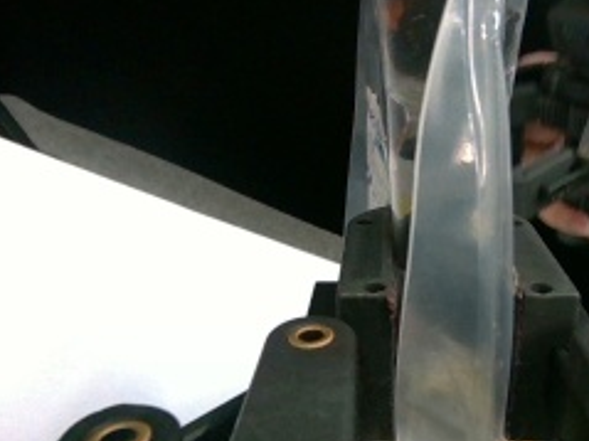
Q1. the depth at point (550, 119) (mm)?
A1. 284 millimeters.

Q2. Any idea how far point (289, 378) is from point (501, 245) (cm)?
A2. 3.1 centimeters.

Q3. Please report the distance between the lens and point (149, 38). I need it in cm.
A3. 101.3 centimeters.

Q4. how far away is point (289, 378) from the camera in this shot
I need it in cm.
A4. 6.5 centimeters.

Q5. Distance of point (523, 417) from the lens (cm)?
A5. 7.6 centimeters.

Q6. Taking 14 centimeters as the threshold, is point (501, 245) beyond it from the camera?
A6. No.

